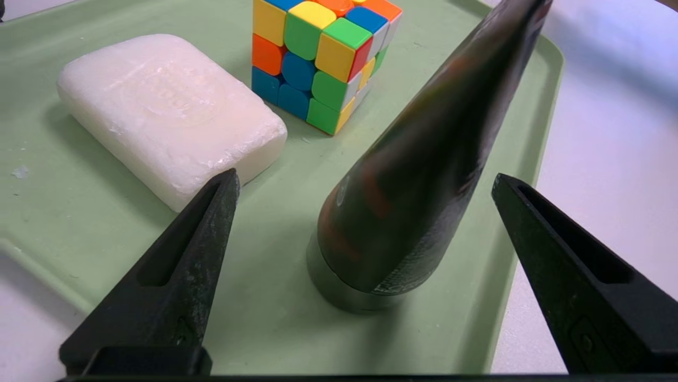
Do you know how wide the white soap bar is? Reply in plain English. 8.5 cm or so.
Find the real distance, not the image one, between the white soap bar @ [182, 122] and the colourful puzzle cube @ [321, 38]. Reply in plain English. My estimate is 7.0 cm.
